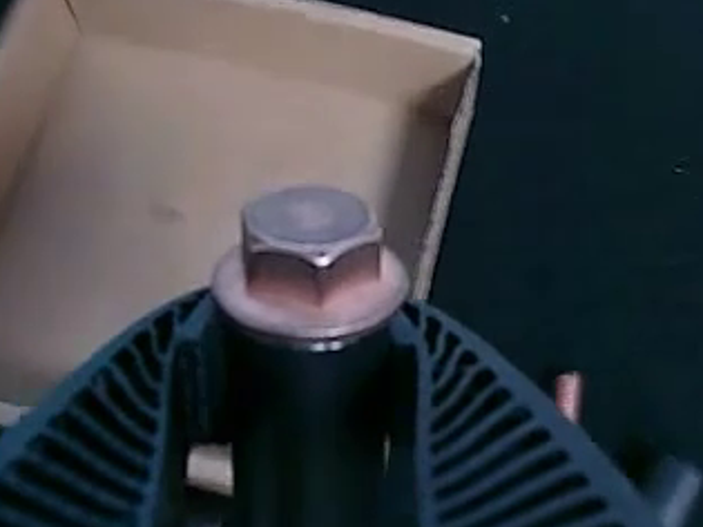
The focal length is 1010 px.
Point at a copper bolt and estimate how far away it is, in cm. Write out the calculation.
Position in the image: (313, 278)
Endpoints: (241, 235), (397, 307)
Apparent span = sqrt((397 - 241)**2 + (307 - 235)**2) = 172 px
Real span ~ 2.0 cm
Distance from the camera = focal length * real span / apparent span = 1010 * 2.0 / 172 = 11.7 cm
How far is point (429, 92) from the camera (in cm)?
36.1
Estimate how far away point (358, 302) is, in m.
0.114
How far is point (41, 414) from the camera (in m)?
0.102
